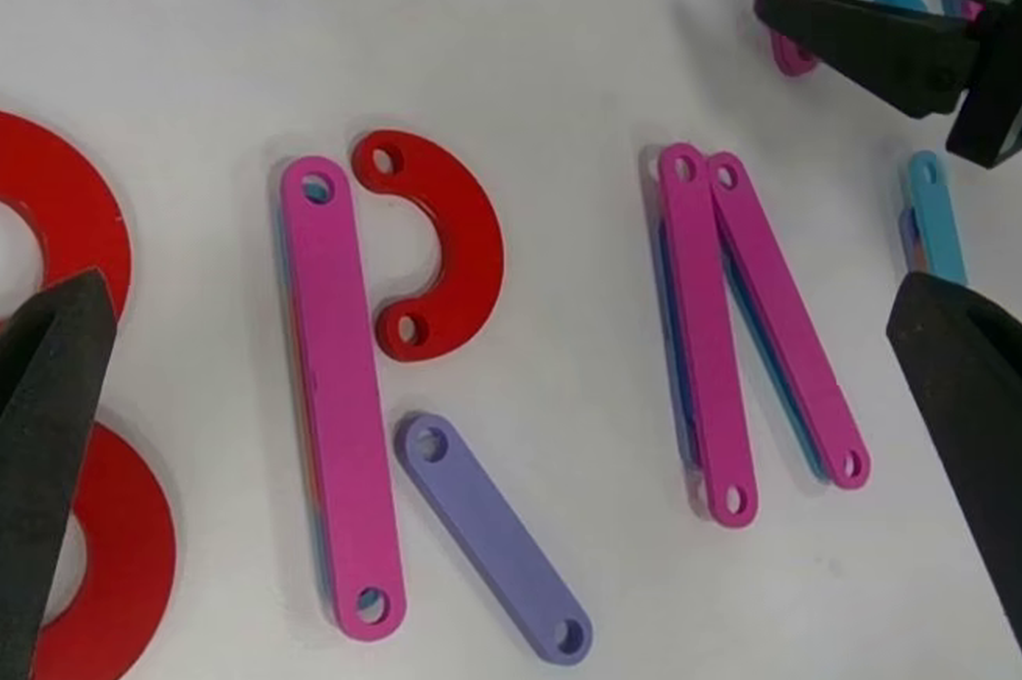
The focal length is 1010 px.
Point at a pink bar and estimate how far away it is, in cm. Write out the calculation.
Location: (322, 240)
Opposite edges: (312, 158), (371, 639)
Apparent size = sqrt((371 - 312)^2 + (639 - 158)^2) = 485 px
True size: about 13.0 cm
Depth = focal length * true size / apparent size = 1010 * 13.0 / 485 = 27.1 cm
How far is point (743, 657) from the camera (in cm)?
33.6
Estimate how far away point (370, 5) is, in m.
0.31
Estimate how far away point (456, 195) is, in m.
0.30
